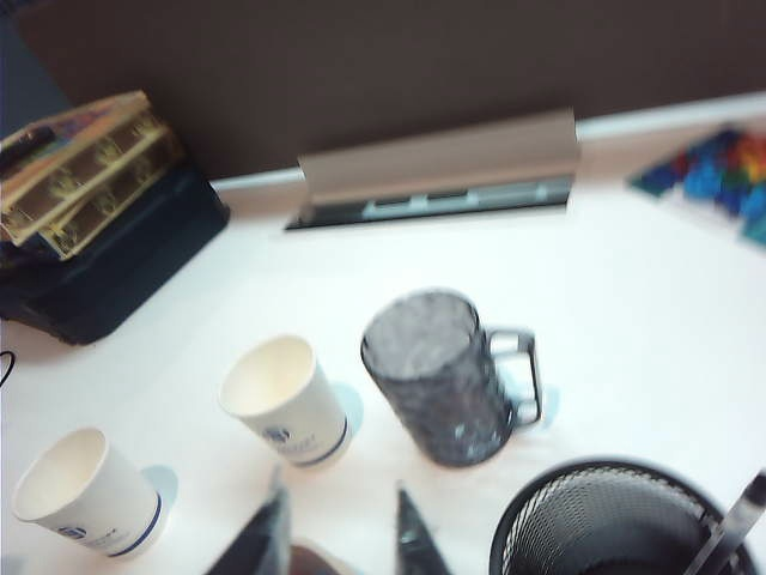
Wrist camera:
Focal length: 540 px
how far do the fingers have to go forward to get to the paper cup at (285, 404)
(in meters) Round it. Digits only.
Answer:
0.19
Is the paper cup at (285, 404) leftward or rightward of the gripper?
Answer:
left
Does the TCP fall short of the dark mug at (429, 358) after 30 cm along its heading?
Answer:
No.
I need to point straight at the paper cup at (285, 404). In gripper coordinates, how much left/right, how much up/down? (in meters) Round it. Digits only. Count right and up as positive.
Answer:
[-0.06, -0.16]
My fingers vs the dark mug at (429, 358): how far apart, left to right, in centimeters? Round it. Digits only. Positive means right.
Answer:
+3
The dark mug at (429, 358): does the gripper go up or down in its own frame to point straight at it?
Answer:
down
